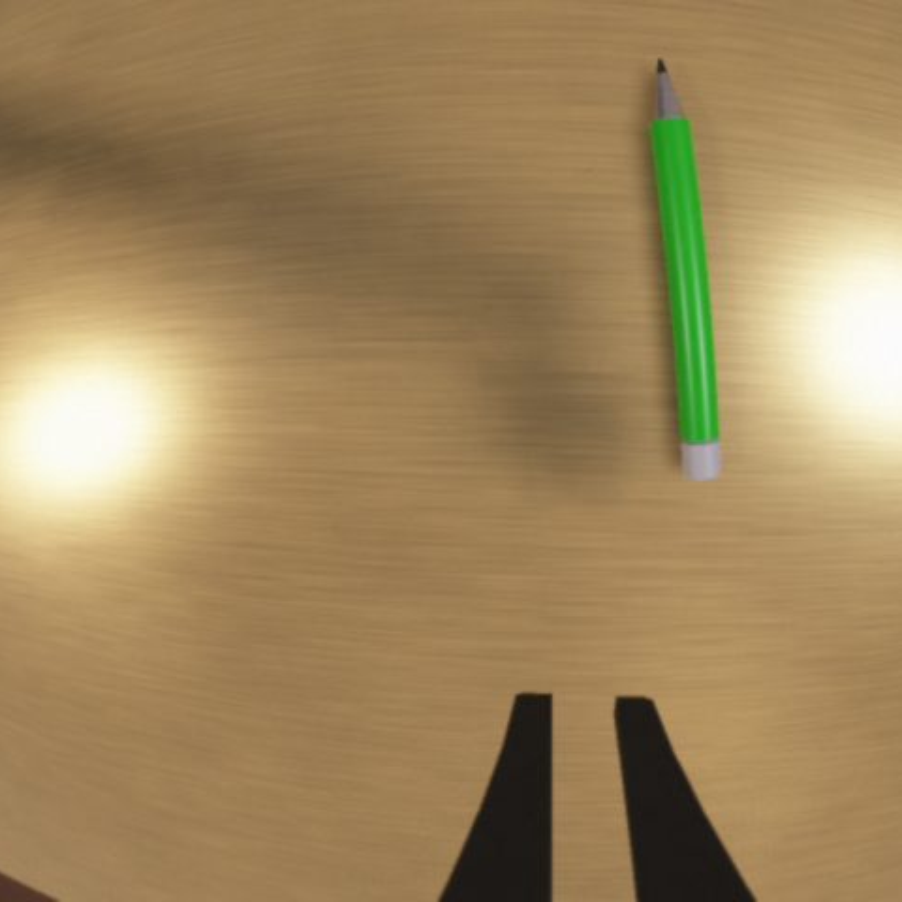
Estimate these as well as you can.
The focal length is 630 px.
Taken left-right from the claw, the pen seen at (686,280) is located 24 mm right.
In this image, point (818,373) sits on the gripper's right.
To bring the jaws onto the pen seen at (686,280) vertically in the wrist view, the gripper should travel 74 mm up.
